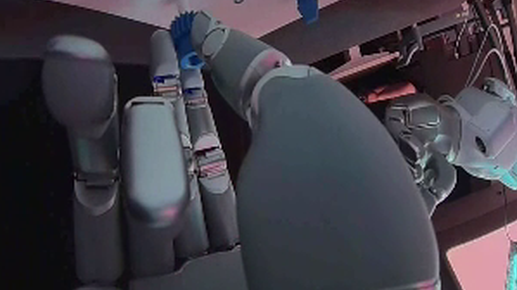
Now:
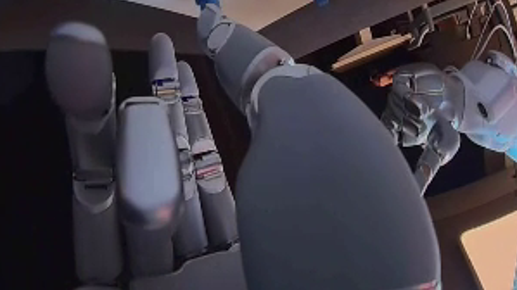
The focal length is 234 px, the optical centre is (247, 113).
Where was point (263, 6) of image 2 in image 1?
[247, 21]
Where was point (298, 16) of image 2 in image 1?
[283, 34]
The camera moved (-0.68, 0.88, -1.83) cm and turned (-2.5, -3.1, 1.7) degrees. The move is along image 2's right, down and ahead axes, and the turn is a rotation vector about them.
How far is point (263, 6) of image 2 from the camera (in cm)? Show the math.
In image 1: (247, 21)
Lens distortion: too large to triangulate
Estimated depth ≈ 25.8 cm
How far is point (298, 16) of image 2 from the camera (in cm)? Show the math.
In image 1: (283, 34)
Lens distortion: too large to triangulate
Estimated depth ≈ 34.3 cm
